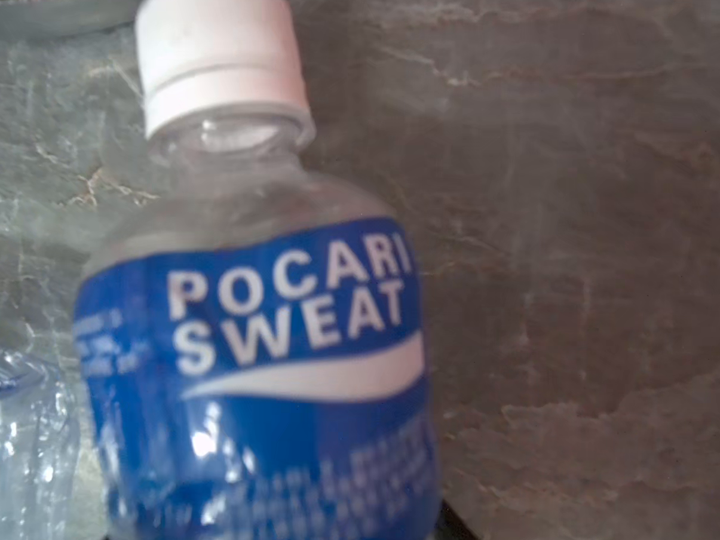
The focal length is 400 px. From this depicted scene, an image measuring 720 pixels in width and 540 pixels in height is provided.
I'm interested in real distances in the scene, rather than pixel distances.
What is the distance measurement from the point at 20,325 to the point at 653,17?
0.190 metres

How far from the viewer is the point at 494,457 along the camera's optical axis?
118mm

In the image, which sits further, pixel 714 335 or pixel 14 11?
pixel 714 335

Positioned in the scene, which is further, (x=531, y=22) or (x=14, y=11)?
(x=531, y=22)

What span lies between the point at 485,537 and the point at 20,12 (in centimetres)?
17.8

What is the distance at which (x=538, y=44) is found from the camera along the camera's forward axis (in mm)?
121

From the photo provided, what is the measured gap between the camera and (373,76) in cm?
11.5

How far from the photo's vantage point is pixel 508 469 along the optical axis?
118 mm

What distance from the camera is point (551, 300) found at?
0.121 m

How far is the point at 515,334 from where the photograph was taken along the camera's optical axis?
0.119 m

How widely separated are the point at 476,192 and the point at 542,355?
0.148 ft

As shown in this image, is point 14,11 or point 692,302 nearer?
point 14,11

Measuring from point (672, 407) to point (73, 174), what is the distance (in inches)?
6.92

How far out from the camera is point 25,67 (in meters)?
0.101

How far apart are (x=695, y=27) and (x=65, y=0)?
161 millimetres

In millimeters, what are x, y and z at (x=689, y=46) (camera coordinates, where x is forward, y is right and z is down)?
(127, 83, -53)

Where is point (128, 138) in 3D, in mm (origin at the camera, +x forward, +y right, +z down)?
(105, -65, -35)

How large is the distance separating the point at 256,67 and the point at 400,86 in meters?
0.055

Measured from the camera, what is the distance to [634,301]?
124 mm

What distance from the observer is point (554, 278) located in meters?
0.121

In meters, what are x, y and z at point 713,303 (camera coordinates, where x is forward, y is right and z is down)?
(0.126, 0.091, 0.009)
